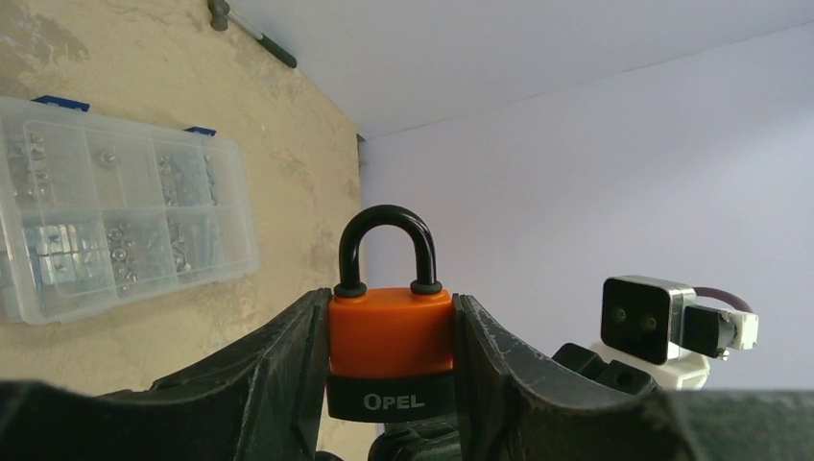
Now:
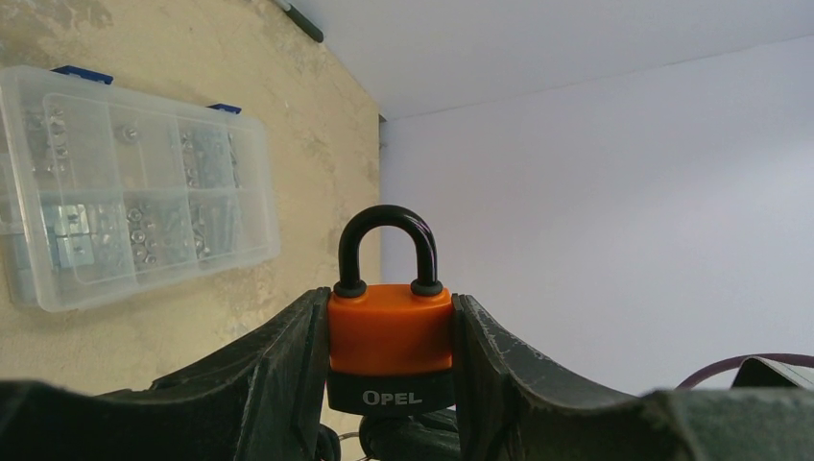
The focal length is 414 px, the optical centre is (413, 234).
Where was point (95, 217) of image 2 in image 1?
[76, 237]
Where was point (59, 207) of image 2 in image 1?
[41, 228]
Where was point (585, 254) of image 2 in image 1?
[563, 256]
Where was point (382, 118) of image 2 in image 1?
[360, 138]
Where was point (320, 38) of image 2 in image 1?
[293, 64]
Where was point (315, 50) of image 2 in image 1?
[289, 75]
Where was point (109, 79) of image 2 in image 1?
[86, 106]
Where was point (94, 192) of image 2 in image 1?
[74, 211]
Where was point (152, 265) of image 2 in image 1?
[132, 280]
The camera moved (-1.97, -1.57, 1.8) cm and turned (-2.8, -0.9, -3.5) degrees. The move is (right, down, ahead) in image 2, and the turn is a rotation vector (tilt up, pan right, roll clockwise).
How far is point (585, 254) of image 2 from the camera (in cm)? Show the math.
Same point in image 1: (563, 256)
Lens distortion: small
With the camera's turn undone = (563, 256) rotated by (2.8, 0.9, 3.5) degrees = (569, 245)
Parallax in x = 569 − 585 = -16 px
Pixels from centre = 569 − 413 = 156 px
Depth = (focal length × move right − pixels from centre × move ahead) ÷ parallax = (414 × (-1.97) − 156 × 1.8) ÷ (-16) = (-815.58 − 280.8) ÷ (-16) = -1096.38 ÷ (-16) = 68.5 cm
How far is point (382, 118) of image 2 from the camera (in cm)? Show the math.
Same point in image 1: (360, 138)
Lens distortion: small
With the camera's turn undone = (360, 138) rotated by (2.8, 0.9, 3.5) degrees = (373, 114)
Parallax in x = 373 − 382 = -9 px, too small to triangulate
Depth by eye ≈ 86.6 cm
